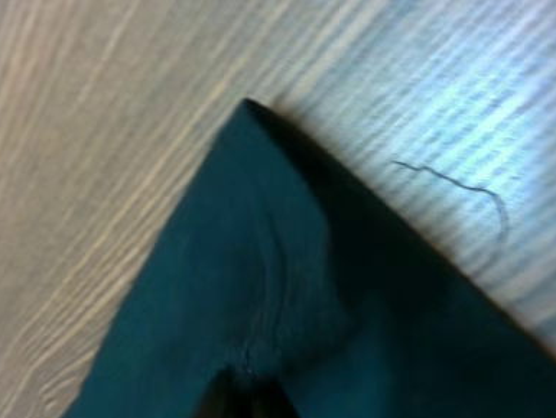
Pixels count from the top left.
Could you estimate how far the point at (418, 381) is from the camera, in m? Roughly 0.144 m.
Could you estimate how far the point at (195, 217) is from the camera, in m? Roughly 0.183 m.
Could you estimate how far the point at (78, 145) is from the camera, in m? Roughly 0.216 m.
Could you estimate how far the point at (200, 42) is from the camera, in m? Roughly 0.177 m.
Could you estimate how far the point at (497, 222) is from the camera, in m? Roughly 0.135 m.
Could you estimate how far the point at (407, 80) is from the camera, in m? Roughly 0.142 m.
